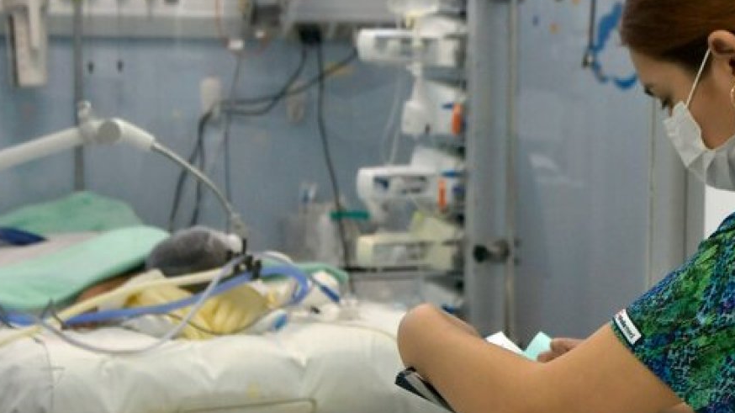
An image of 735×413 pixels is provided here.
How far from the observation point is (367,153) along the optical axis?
331 centimetres

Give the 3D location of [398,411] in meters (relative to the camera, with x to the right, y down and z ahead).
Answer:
(0.05, 0.33, 2.28)

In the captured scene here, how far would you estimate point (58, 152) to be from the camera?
3.08 meters

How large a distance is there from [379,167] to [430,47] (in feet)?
0.96

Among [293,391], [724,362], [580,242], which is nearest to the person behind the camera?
[724,362]

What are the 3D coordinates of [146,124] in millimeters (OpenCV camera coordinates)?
(-524, -194, 3452)

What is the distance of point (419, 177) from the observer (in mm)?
3192

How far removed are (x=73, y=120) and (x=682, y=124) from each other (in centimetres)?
221

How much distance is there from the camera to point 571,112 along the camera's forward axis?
121 inches

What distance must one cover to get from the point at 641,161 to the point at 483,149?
0.82 m

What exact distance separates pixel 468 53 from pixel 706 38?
1908mm

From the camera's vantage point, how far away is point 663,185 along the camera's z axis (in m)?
2.29

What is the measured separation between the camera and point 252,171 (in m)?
3.35

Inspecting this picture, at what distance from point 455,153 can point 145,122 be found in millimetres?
769

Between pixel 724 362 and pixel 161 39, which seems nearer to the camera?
pixel 724 362

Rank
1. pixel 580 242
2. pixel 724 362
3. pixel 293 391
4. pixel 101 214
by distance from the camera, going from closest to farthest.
pixel 724 362 < pixel 293 391 < pixel 580 242 < pixel 101 214

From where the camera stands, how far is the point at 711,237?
134 centimetres

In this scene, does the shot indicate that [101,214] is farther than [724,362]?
Yes

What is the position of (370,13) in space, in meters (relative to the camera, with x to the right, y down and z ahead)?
(0.01, -0.45, 3.38)

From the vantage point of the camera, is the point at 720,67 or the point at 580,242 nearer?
the point at 720,67

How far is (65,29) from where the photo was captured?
339 cm

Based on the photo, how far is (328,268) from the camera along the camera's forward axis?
2.74 m

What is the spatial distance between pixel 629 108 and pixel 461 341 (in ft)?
4.18
